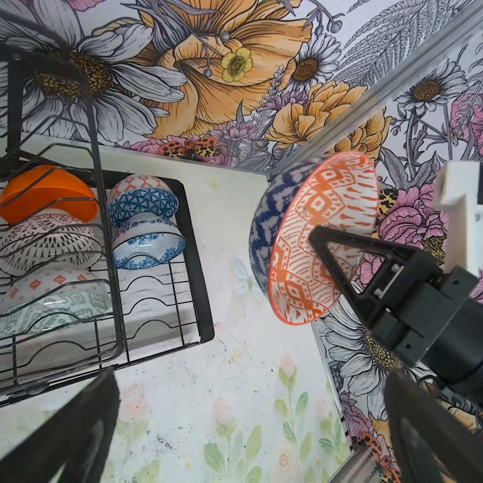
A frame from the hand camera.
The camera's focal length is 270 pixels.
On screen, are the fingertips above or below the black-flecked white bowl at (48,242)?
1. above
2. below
2.
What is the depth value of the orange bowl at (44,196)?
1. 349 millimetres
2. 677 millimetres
1.
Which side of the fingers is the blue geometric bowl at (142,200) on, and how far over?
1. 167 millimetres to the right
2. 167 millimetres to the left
2.
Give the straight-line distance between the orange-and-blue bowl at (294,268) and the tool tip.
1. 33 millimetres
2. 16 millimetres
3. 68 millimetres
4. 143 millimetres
4.
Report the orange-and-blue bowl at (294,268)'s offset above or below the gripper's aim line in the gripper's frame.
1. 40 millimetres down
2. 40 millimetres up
1.
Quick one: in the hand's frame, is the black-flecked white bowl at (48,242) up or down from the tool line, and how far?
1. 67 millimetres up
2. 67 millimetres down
2.
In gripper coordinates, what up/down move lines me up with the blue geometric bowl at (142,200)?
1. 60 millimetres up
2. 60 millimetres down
2.
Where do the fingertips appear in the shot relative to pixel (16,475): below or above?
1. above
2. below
1.
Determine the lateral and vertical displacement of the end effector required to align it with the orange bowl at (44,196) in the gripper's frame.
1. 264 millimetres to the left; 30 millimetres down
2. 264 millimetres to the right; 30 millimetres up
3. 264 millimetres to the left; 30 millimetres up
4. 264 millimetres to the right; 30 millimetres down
1.
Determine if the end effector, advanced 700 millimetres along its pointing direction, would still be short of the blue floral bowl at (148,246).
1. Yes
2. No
2.
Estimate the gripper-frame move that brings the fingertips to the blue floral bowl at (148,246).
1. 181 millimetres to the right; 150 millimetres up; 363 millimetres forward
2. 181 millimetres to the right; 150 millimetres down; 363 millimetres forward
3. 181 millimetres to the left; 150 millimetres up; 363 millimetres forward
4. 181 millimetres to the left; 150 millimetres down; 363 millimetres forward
4.
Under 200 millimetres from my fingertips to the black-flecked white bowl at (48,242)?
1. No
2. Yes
1.
